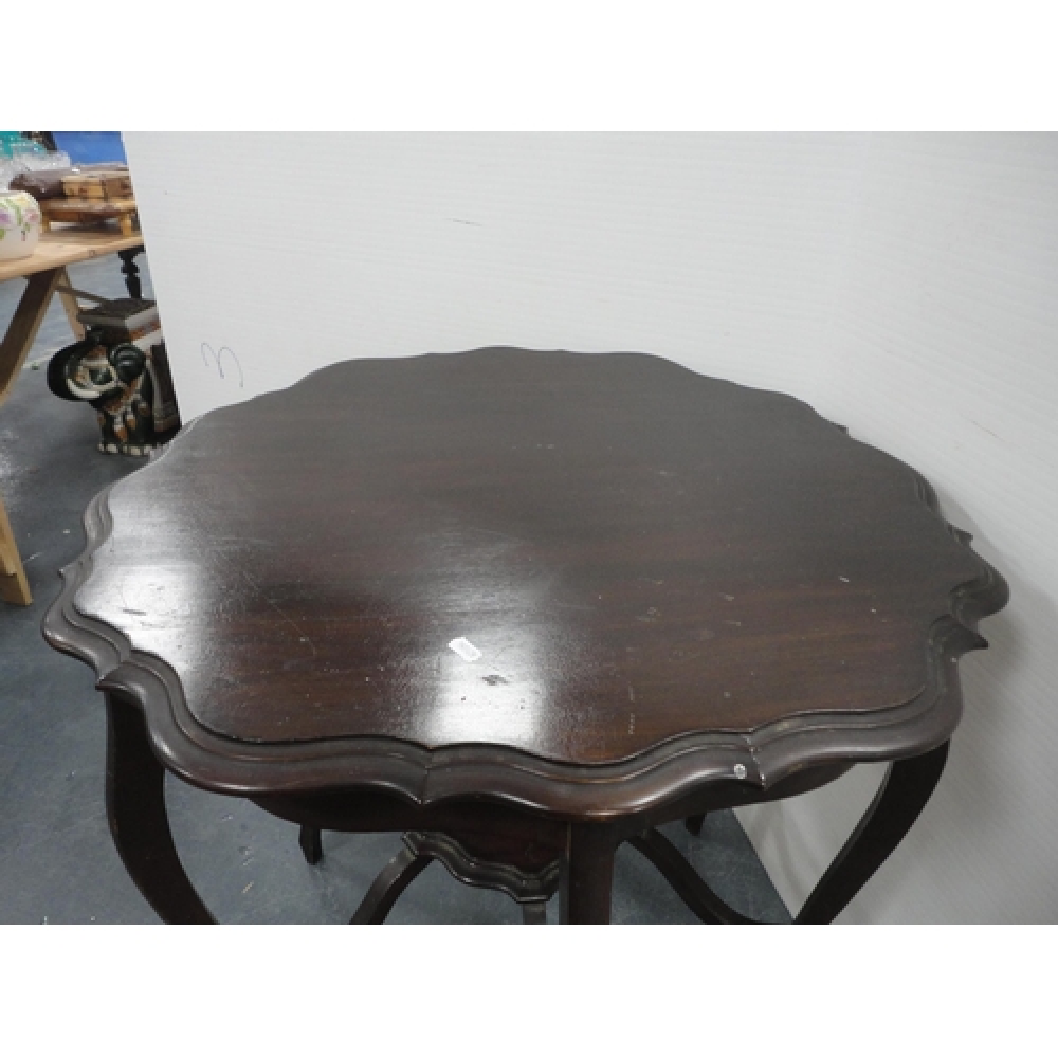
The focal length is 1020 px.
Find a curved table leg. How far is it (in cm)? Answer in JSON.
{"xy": [144, 819], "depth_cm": 92.0}
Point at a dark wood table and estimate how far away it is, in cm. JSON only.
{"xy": [519, 621], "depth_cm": 80.7}
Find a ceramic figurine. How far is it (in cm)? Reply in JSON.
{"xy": [108, 390], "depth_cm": 234.7}
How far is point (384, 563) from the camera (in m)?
0.86
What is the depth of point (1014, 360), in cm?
93.2
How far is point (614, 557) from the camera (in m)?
0.87
